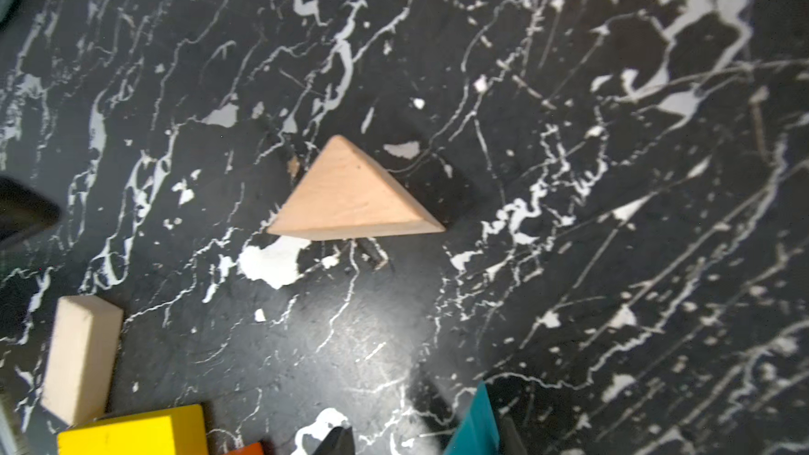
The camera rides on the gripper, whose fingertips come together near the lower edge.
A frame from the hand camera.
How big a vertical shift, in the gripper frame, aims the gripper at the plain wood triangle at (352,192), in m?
In the wrist camera image, the vertical offset of the plain wood triangle at (352,192) from the gripper's pointing line is 0.064 meters up.
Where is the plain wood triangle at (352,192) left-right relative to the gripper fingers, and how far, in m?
The sideways correction needed to align the end effector with the plain wood triangle at (352,192) is 0.024 meters to the left.
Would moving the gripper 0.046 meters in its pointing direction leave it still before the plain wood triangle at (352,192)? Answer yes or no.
No
